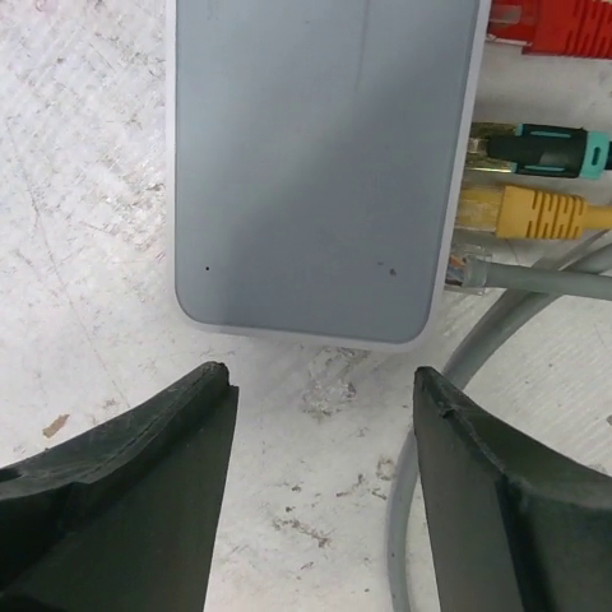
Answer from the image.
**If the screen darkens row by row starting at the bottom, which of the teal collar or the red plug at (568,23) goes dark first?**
the teal collar

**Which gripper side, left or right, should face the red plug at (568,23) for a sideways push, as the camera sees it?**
right

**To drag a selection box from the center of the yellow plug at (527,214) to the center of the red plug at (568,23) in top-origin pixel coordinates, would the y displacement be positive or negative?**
negative

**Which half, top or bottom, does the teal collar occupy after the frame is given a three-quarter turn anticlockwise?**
bottom

